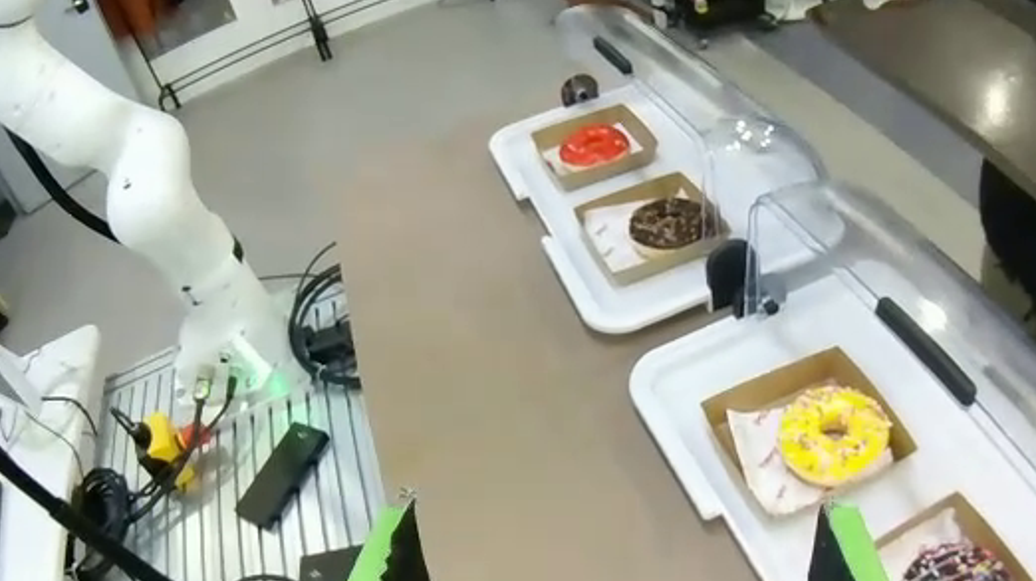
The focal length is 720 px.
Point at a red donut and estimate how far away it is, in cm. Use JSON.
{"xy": [594, 145], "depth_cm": 92.1}
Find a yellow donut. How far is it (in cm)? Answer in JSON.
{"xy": [832, 437], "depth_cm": 58.1}
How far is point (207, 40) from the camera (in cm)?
382.4
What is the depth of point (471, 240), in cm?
88.2
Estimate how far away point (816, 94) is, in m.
2.657
